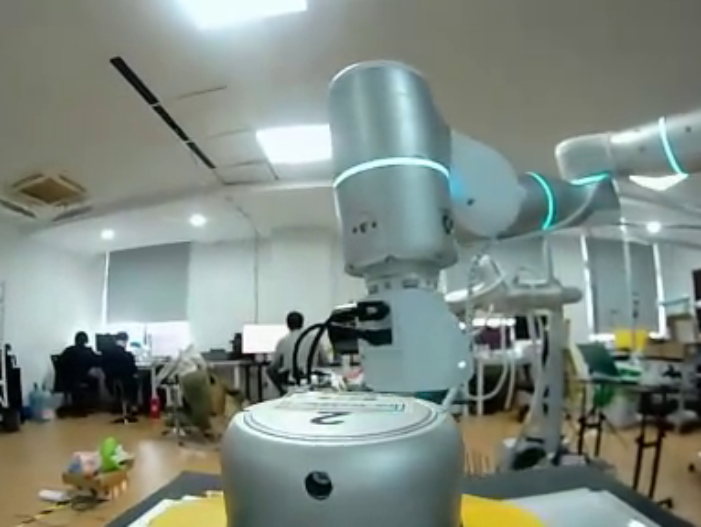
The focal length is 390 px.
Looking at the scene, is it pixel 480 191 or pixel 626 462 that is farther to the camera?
pixel 626 462

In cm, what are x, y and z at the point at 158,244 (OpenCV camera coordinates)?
(-268.2, -35.7, 499.0)

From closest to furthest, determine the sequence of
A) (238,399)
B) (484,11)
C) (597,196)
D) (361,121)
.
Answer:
(361,121)
(597,196)
(484,11)
(238,399)

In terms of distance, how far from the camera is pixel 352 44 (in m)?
2.029

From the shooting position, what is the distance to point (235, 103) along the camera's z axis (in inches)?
99.43

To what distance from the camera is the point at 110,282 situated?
482.2cm

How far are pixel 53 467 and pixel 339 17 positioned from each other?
3.615m

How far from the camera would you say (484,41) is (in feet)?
6.278

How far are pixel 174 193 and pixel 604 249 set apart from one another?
516.2 cm

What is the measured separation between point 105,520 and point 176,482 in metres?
1.754

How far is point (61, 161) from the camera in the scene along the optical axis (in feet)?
8.896

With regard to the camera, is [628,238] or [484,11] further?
[628,238]

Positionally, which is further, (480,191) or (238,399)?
(238,399)

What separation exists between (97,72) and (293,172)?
2.263 meters

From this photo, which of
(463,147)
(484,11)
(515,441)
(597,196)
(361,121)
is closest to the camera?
(361,121)

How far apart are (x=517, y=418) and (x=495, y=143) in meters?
2.956

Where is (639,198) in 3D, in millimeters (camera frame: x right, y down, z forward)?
(3406, -951, 3660)

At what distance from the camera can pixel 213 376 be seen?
3.395 meters

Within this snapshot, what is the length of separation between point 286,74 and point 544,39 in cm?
158.2

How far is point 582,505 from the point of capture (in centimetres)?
33.9

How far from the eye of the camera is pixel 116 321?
4716 mm

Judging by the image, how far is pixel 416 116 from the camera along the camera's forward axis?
11.97 inches

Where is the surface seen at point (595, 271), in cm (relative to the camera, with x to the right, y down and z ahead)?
(312.6, -2.1, 427.0)
